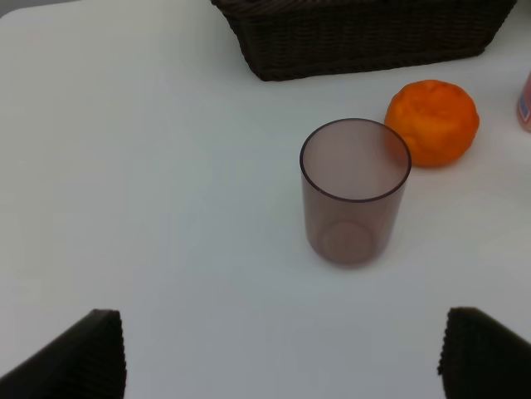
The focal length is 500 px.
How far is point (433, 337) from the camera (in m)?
0.360
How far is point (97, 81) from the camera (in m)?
0.534
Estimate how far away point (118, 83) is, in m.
0.530
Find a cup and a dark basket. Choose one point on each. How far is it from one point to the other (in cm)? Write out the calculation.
Cup: pixel (356, 191), depth ≈ 39.3 cm
Dark basket: pixel (365, 37), depth ≈ 47.8 cm
Difference in the image plane ≈ 14.7 cm
Depth difference = 47.8 - 39.3 = 8.5 cm
Total distance = √(difference in the image plane² + depth difference²) = √(14.7² + 8.5²) = 17.0 cm
